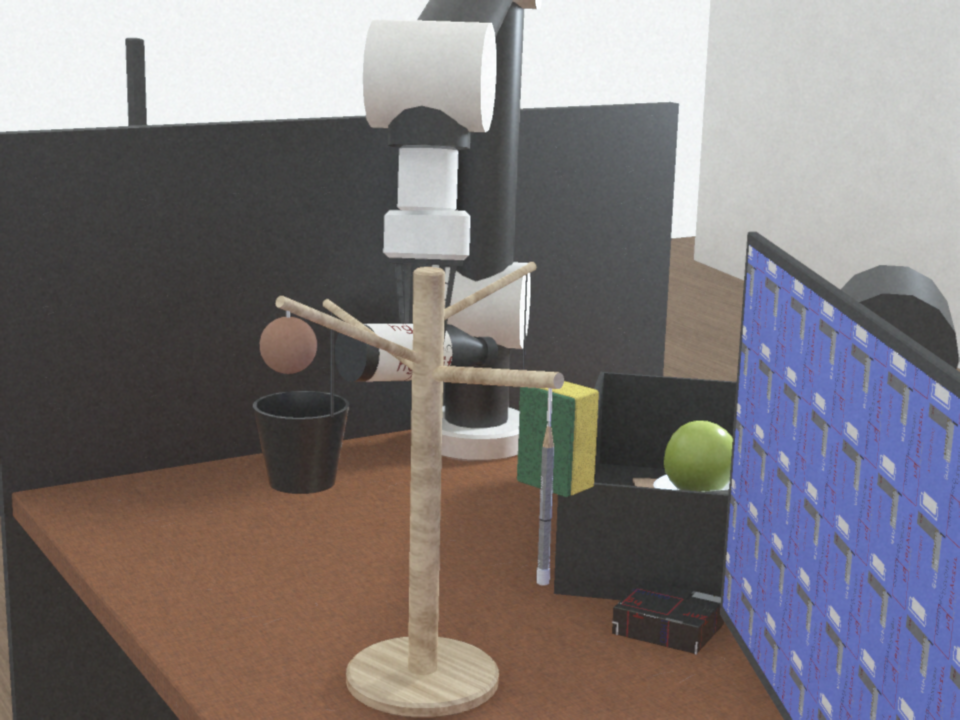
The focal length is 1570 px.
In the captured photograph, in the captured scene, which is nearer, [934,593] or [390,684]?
[934,593]

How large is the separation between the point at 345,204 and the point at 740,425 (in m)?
0.846

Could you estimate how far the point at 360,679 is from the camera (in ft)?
4.460

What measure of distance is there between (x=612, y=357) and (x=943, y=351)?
98.3 centimetres

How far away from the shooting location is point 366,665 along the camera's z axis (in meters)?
1.385

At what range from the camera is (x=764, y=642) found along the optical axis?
115.6 cm

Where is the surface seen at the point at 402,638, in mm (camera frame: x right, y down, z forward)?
(-71, 255, 1439)

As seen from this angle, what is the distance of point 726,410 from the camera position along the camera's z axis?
1903 mm

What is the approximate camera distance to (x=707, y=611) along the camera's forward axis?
4.849ft

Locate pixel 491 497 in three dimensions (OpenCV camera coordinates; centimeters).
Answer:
(1.3, 16.0, 183.4)

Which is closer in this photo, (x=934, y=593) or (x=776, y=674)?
(x=934, y=593)

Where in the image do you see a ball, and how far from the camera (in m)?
(288,345), 1.164 m

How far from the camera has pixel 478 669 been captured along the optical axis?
138.3cm

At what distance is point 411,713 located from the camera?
4.334 feet

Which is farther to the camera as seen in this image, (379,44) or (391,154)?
(391,154)

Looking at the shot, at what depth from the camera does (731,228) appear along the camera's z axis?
6.430 m

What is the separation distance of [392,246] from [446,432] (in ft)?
1.409

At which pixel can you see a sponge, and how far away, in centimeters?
[566, 434], 138.4 centimeters

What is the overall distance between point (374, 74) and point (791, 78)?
4685 millimetres
